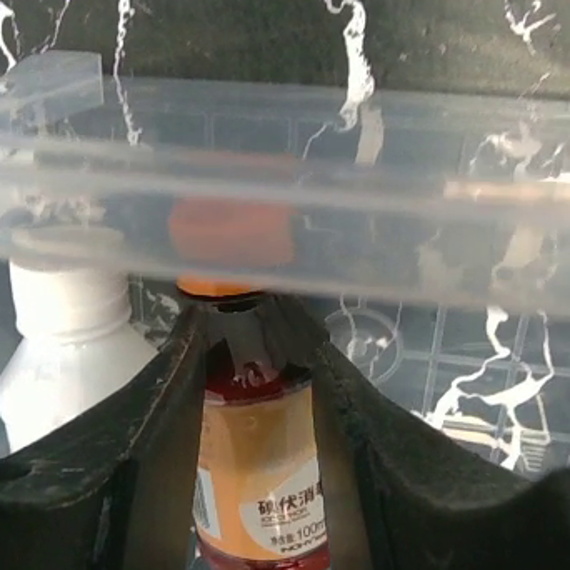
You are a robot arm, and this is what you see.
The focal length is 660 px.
left or right for the white bottle at (82, 350)
Answer:
left
distance left right from fingers to the brown bottle at (260, 509)? Give it in millimetres. Roughly is fine.
Answer:
right by 1
